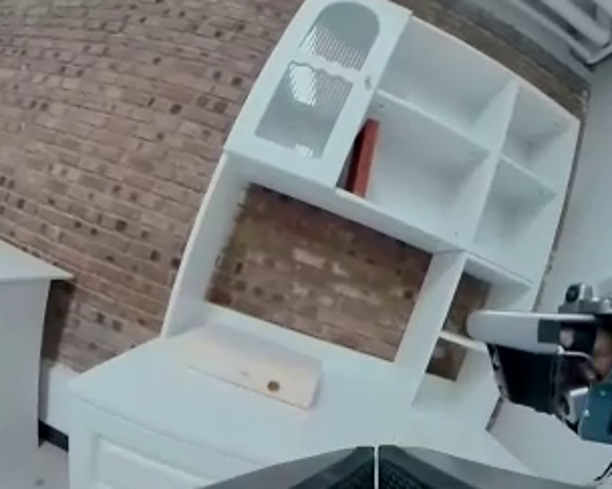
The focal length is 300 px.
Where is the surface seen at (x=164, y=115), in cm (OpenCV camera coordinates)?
(-53.7, -48.8, 112.6)

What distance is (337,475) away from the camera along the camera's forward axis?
2.90 inches

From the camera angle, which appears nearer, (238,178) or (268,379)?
(268,379)

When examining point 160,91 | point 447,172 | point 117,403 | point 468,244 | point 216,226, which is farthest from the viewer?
point 160,91

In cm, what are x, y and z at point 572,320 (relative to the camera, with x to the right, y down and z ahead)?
(20.0, 5.1, 16.8)

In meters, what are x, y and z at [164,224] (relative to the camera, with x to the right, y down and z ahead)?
(-0.507, -0.081, 1.095)

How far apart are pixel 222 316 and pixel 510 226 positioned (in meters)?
1.09

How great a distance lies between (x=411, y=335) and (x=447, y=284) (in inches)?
9.18

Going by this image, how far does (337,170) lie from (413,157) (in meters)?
0.41

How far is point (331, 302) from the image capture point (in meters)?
1.07

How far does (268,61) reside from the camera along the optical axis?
805 mm

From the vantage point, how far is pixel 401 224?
31.96 inches

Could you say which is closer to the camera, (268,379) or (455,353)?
(268,379)

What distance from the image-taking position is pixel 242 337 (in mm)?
788

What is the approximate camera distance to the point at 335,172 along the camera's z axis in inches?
30.43

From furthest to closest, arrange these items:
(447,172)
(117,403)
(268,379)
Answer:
(447,172), (268,379), (117,403)

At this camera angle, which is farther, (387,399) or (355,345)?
(355,345)

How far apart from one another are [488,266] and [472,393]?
0.45m

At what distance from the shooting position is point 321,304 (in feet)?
3.50

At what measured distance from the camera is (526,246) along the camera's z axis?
86.6 cm

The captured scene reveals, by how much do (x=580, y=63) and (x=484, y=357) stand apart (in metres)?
1.71

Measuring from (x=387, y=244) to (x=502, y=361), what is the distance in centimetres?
88.6

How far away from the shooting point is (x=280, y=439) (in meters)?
0.46
